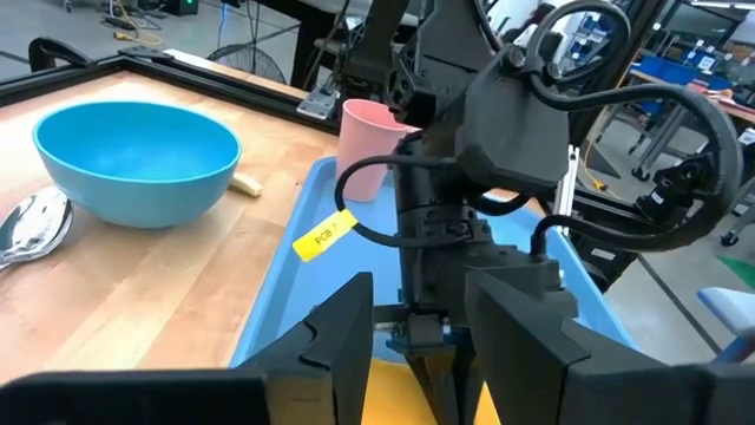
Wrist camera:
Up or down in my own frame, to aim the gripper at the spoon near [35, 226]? For pointing at the spoon near [35, 226], the required vertical shift in the gripper's frame is down.
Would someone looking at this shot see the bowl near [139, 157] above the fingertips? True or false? True.
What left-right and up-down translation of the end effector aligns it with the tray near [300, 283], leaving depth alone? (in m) The offset is 0.083 metres left and 0.119 metres down.
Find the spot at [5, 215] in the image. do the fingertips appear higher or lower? In the image, the fingertips appear lower than the spot at [5, 215].
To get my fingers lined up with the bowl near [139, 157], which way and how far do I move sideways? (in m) My estimate is 0.254 metres left.
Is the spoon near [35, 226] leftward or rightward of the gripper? Left.
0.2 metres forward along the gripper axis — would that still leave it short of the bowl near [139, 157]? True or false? true
